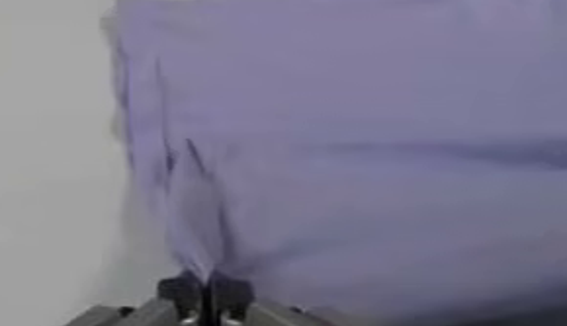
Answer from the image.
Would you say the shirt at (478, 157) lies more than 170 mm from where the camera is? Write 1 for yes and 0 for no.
1
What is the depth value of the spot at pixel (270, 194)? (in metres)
I'd say 0.299 m.
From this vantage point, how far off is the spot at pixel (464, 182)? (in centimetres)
30.5 cm.
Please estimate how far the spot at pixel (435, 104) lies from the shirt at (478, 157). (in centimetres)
Close to 4.5 cm.
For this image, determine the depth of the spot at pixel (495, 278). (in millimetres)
About 267 mm from the camera.
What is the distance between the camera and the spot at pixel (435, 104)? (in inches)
It's about 14.0 in away.
